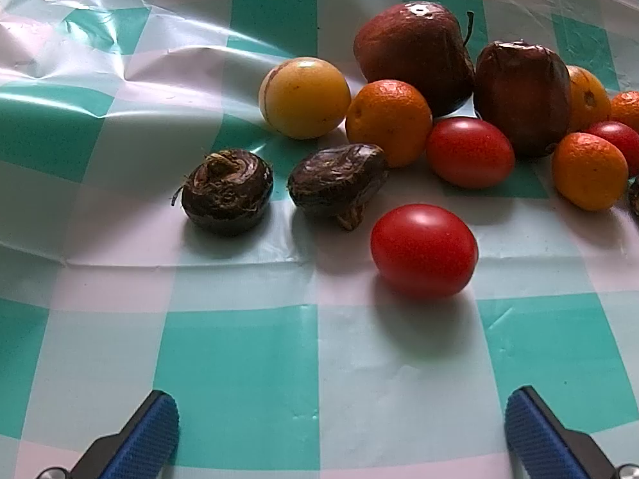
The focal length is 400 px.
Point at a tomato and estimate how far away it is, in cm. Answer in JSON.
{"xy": [425, 249], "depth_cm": 12.0}
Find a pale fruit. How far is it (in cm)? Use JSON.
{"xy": [303, 98], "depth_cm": 17.0}
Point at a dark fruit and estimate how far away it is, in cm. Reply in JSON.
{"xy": [332, 182], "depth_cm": 13.7}
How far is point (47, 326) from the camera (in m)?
0.128
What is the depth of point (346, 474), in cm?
10.3
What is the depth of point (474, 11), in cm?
20.9
